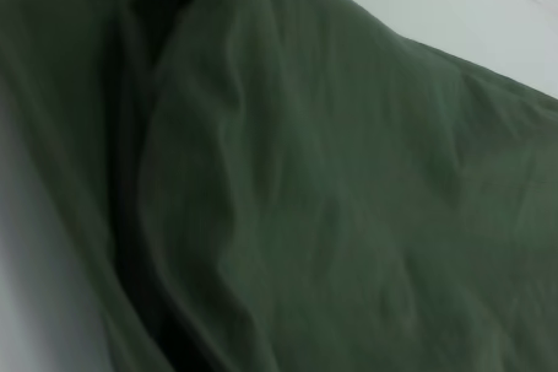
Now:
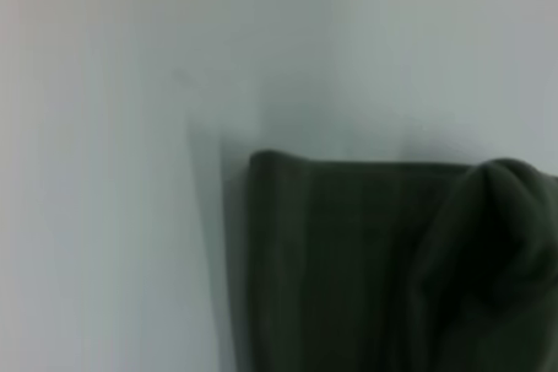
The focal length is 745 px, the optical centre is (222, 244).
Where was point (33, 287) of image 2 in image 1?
out of view
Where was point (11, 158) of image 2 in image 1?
out of view
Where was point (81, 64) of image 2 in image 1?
out of view
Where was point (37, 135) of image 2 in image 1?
out of view
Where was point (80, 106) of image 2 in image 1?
out of view
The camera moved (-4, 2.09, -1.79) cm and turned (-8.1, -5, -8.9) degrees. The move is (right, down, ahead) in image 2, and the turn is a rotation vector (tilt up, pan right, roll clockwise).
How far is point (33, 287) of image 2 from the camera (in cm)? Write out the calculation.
Same point in image 1: out of view, so can't triangulate
Depth by eye ≈ 17.0 cm
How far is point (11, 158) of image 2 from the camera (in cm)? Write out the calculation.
Same point in image 1: out of view, so can't triangulate
Depth by eye ≈ 17.0 cm
